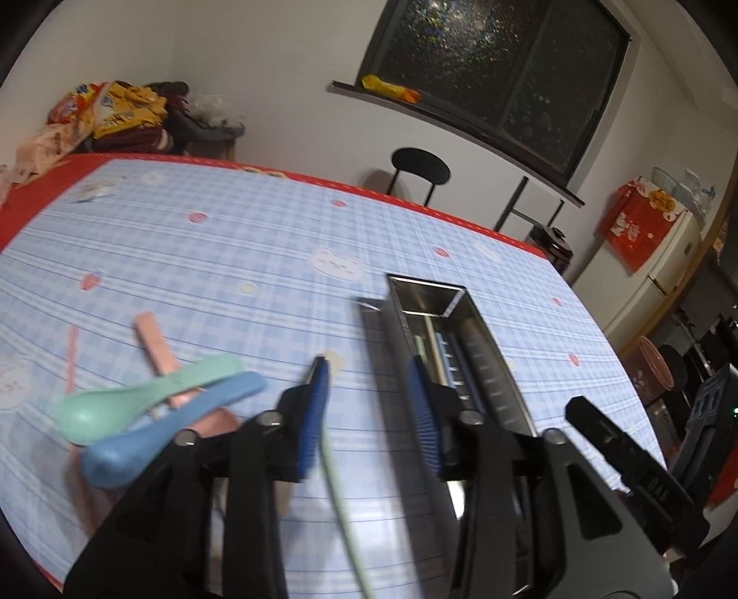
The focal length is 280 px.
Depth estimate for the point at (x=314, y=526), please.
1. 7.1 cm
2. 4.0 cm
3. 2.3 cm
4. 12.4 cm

4.

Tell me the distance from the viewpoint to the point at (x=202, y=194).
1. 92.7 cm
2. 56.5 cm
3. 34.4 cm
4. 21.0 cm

3.

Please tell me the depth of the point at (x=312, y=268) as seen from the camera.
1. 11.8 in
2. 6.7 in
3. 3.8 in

1.

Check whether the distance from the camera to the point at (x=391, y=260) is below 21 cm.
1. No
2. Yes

1.

